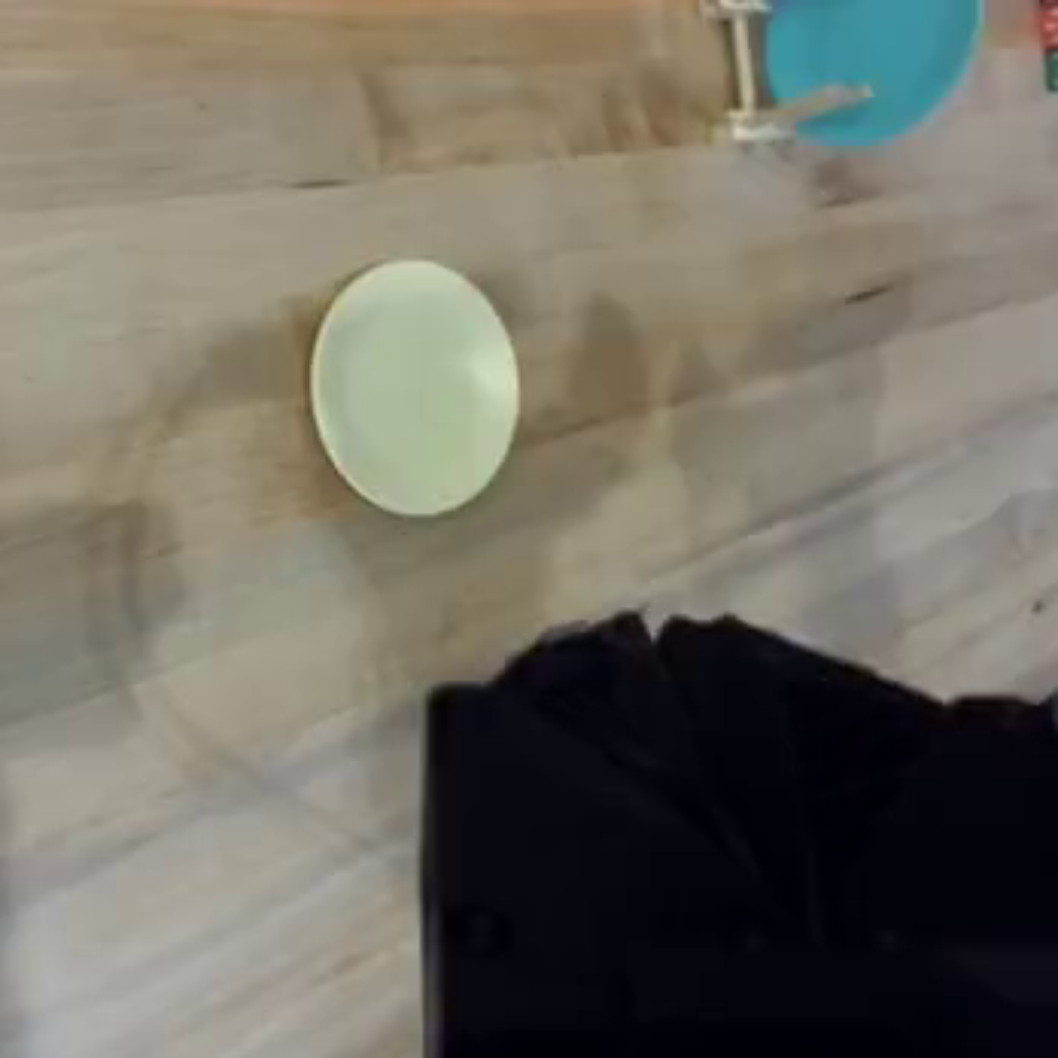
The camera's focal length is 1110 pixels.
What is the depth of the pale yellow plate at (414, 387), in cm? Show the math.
Real size ~ 11.5 cm
Edges: (413, 259), (413, 515)
Size in pixels = 515 - 259 = 256 px
Distance from the camera = focal length * real size / size in pixels = 1110 * 11.5 / 256 = 49.9 cm
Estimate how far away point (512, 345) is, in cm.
54.2
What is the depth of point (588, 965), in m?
0.123
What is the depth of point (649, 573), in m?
0.607
